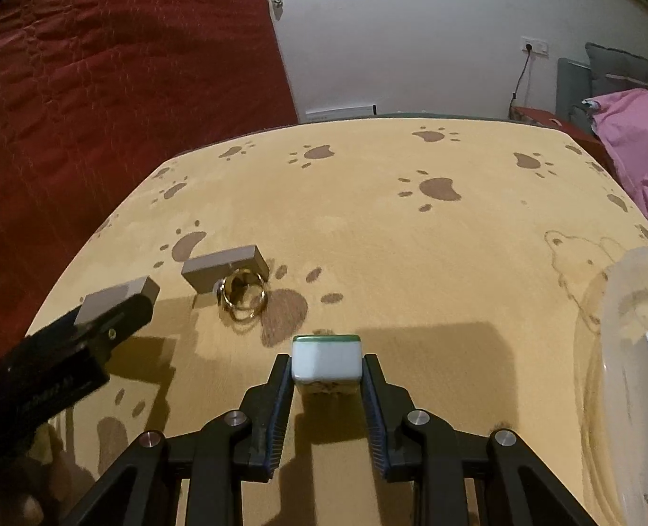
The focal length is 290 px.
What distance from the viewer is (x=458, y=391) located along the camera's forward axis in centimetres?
12.5

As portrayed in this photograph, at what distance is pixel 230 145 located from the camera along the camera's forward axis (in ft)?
1.545

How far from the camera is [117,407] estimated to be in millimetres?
150

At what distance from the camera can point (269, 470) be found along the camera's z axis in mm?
60

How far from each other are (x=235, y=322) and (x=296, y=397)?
7.1cm

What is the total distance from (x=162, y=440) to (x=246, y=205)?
26.2 cm

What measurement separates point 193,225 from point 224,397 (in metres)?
0.206

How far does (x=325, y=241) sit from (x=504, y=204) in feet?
0.534

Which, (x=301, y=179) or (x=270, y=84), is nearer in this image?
(x=301, y=179)

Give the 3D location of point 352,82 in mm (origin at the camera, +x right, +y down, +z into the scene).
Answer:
(153, -1006, 1390)

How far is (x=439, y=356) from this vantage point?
0.142 meters

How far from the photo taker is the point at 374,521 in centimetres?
8.8

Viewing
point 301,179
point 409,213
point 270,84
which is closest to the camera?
point 409,213

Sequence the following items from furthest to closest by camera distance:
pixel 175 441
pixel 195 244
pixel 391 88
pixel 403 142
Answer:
pixel 391 88, pixel 403 142, pixel 195 244, pixel 175 441

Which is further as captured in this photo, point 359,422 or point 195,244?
point 195,244

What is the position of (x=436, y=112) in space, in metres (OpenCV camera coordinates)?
(0.618, -0.853, 1.397)

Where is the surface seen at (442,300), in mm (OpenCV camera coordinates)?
(72, 22, 167)

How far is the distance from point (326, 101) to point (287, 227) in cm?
154.5

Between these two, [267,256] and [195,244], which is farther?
[195,244]

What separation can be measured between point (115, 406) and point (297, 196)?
9.68 inches

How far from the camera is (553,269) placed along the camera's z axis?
16.3 centimetres

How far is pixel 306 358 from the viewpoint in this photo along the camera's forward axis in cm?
11.3

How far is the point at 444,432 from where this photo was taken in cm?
6.4
